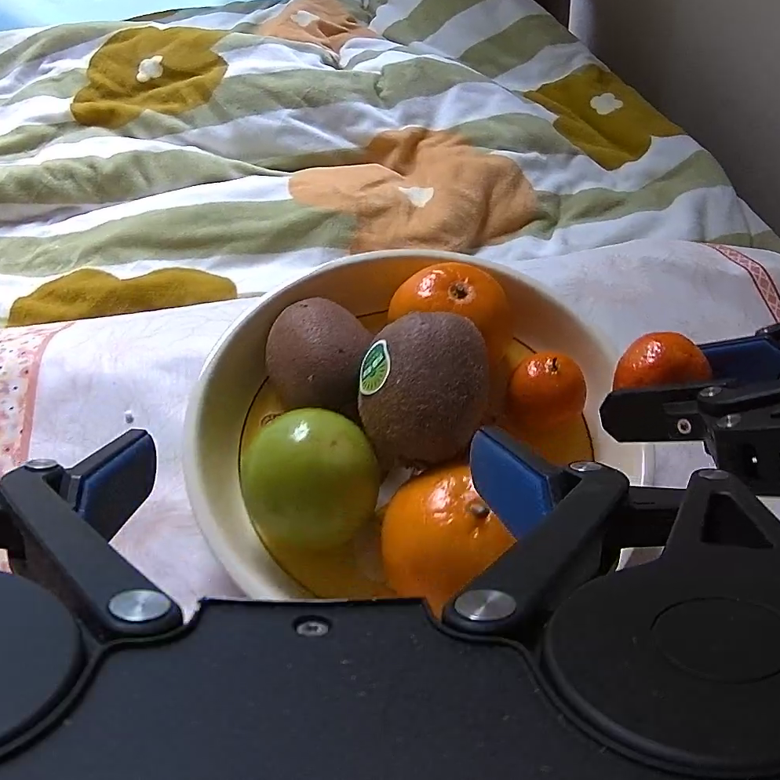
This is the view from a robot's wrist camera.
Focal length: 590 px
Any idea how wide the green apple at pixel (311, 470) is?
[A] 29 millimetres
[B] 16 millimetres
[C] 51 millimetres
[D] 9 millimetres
[C] 51 millimetres
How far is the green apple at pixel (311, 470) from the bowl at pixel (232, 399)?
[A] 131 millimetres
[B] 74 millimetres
[B] 74 millimetres
